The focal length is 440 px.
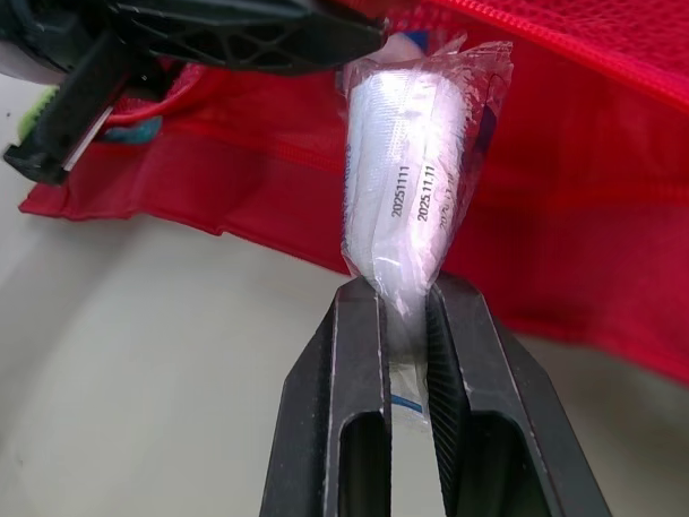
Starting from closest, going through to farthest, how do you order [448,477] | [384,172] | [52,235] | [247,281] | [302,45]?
[448,477], [384,172], [302,45], [247,281], [52,235]

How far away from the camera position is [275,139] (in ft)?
0.68

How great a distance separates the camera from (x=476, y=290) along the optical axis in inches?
3.07

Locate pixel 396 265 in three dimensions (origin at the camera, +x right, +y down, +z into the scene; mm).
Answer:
(10, 1, 84)

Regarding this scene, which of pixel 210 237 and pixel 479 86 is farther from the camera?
pixel 210 237

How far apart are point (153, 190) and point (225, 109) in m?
0.06

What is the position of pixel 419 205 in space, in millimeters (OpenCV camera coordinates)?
(15, -11, 89)

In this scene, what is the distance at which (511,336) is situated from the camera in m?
0.07

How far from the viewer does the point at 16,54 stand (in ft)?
0.45

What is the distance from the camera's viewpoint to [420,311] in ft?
0.27

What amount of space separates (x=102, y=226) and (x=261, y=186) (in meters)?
0.11

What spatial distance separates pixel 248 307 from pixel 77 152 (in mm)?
82

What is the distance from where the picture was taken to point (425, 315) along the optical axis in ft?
0.27

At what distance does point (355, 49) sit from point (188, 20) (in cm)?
4.6

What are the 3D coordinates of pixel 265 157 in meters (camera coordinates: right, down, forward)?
(-0.038, -0.048, 0.209)

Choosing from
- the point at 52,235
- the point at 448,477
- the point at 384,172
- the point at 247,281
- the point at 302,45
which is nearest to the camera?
the point at 448,477

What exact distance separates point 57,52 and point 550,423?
16.3 centimetres

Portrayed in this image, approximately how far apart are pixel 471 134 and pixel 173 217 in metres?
0.16

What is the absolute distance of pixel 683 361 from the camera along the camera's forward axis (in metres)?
0.10

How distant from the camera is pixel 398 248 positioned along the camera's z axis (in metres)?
0.09

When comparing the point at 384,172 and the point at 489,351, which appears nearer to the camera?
the point at 489,351

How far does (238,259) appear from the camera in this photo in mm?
195

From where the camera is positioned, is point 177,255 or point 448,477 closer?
point 448,477
